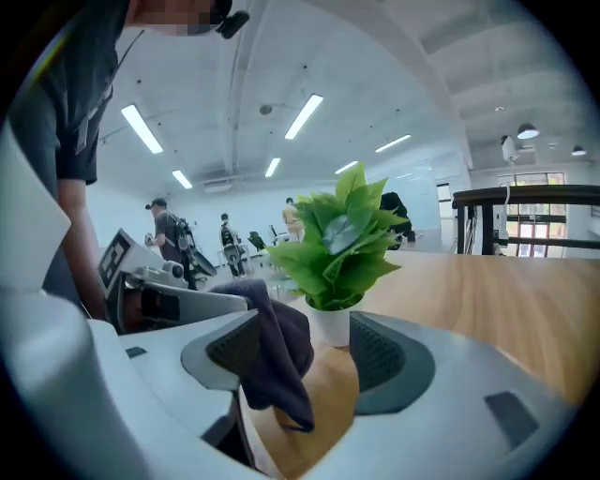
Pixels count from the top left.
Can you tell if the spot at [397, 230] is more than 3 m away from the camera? no
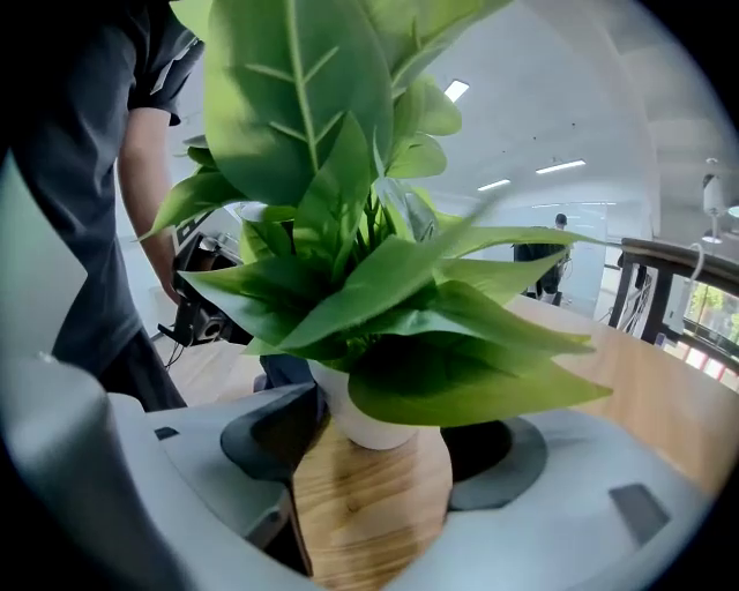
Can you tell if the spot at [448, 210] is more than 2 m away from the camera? yes
